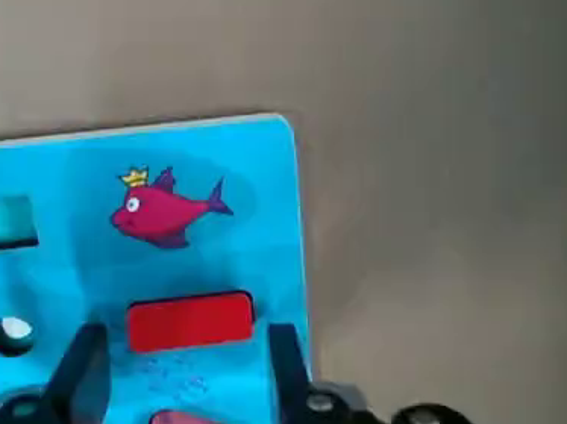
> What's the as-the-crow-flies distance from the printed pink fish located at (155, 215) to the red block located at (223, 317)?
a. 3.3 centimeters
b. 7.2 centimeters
a. 3.3 centimeters
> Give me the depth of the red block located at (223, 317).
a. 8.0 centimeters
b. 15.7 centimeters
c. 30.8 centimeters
b. 15.7 centimeters
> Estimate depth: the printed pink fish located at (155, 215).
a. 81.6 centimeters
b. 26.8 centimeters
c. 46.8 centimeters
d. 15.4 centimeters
d. 15.4 centimeters
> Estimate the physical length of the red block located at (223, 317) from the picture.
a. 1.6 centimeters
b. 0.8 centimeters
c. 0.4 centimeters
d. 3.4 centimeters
d. 3.4 centimeters
